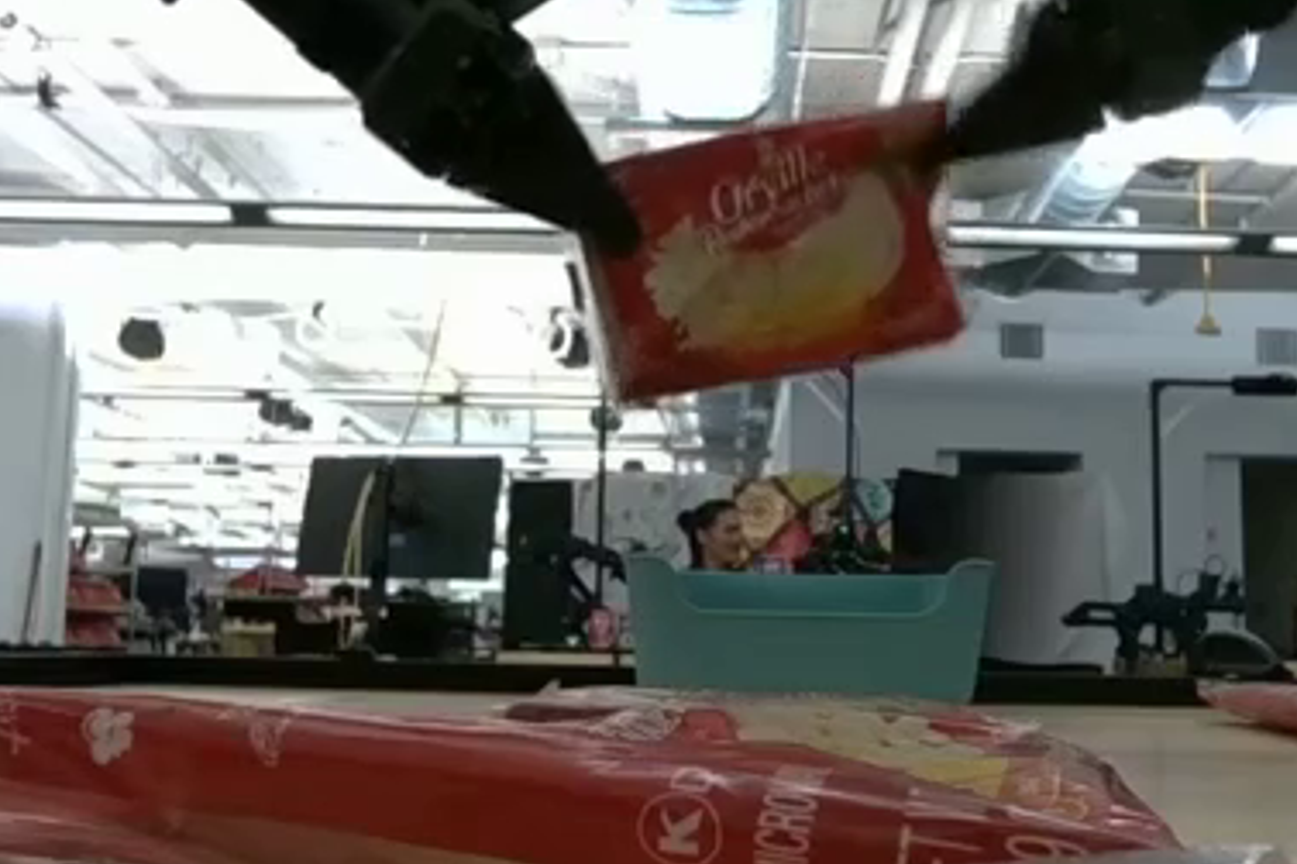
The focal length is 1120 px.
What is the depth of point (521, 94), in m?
0.441
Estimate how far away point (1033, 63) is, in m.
0.436
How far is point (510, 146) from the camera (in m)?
0.466
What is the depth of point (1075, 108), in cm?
44.0
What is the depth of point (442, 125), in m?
0.389
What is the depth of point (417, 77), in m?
0.384
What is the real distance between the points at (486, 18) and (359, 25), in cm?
8.8
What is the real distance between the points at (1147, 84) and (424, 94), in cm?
24.4
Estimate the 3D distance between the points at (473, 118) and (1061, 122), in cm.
23.1
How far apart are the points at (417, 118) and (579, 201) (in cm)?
9.8
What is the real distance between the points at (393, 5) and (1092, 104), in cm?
27.2
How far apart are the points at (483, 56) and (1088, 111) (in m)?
0.223
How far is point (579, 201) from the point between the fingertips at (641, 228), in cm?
3.1
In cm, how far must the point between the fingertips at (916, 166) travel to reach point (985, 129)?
3.5
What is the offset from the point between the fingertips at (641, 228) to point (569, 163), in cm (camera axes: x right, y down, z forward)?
-2.8, -2.1, -2.3
